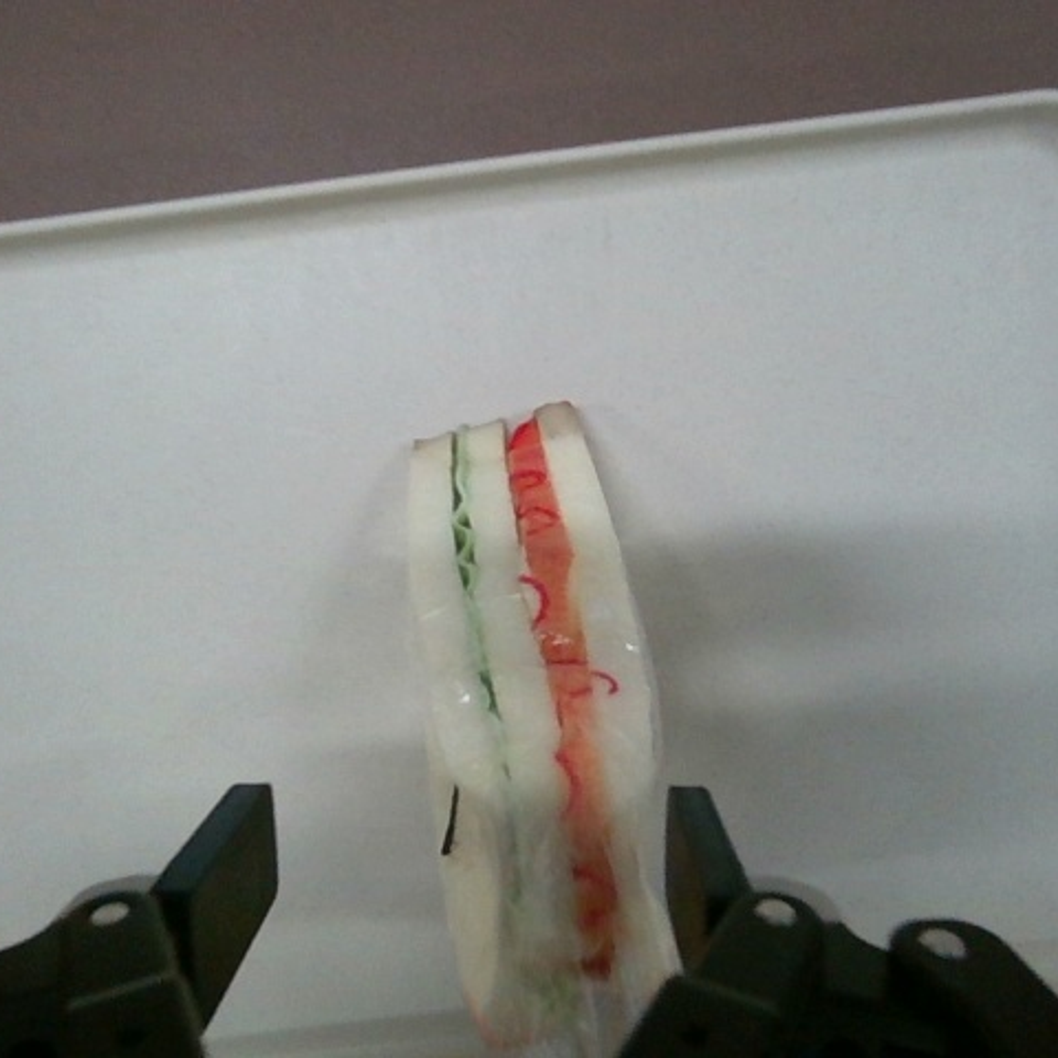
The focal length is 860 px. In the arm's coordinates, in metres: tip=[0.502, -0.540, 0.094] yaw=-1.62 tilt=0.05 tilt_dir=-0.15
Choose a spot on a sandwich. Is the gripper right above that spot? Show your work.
Sandwich: pixel (530, 728)
Spot straight below the gripper: (479, 790)
Gap right in the image ~ 0.010 m
Gap up in the image ~ 0.011 m
Image right, in the arm's axes = (cos(yaw), sin(yaw)) = (cos(-1.62), sin(-1.62)) = (-0.049, -0.999)
Image up, in the arm's axes = (-sin(yaw), cos(yaw)) = (0.999, -0.049)
Move = gap right * image right + gap up * image up = 0.010 * (-0.049, -0.999) + 0.011 * (0.999, -0.049) = (0.010, -0.011) m
Target = tip + move = (0.502, -0.540) + (0.010, -0.011) = (0.512, -0.551) m
Distance to move = sqrt(0.010**2 + (-0.011)**2) = 0.015 m
Lined up (within 0.02 m)? 0.015 < 0.02, so yes
